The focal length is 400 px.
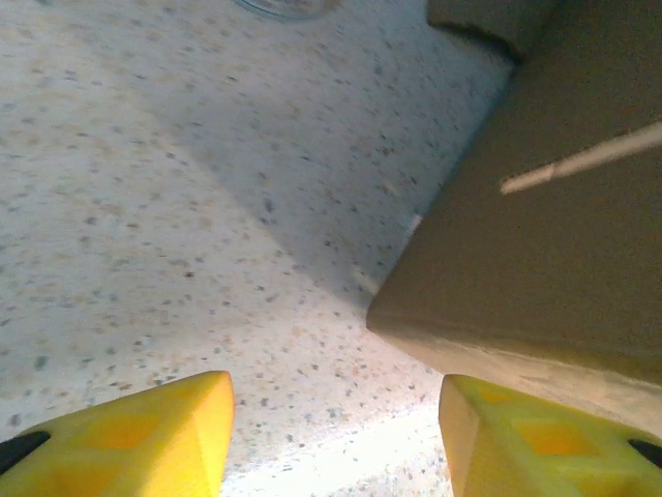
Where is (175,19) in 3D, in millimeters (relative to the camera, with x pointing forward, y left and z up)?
(156, 61, 90)

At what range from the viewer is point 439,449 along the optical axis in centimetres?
18.5

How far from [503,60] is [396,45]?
0.222 feet

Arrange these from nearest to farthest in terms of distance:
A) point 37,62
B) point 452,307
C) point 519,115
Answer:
point 452,307, point 37,62, point 519,115

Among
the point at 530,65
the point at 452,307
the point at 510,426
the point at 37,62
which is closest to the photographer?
the point at 510,426

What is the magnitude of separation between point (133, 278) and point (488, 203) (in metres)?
0.129

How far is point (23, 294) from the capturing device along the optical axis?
0.431 ft

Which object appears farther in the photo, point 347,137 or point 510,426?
point 347,137

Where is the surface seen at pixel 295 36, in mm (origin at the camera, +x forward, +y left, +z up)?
(175, 16, 92)

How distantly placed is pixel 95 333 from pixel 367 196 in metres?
0.119

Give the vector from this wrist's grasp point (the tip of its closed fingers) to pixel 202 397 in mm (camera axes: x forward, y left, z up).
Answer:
(-16, 26, 6)

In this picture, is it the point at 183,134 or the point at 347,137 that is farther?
the point at 347,137

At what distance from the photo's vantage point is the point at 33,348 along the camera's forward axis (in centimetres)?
13.1

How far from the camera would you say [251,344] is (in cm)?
15.7

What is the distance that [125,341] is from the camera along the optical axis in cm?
14.1

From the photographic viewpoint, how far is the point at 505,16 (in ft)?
0.669

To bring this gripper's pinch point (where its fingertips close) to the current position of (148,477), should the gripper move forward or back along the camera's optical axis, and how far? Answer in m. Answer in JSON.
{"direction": "back", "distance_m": 0.038}

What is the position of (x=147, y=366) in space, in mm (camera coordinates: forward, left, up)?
(143, 66, -42)

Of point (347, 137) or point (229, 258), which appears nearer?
point (229, 258)

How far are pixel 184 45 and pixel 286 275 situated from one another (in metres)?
0.100

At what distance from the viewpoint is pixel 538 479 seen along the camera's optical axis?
0.175 ft

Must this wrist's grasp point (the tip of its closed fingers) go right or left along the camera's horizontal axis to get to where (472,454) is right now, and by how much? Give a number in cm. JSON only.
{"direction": "right", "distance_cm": 2.5}

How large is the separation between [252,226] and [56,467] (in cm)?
11.1

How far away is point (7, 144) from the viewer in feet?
0.437

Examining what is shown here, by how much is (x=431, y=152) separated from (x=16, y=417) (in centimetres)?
19.4

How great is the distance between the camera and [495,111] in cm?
20.6

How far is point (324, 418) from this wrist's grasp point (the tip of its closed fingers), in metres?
0.081
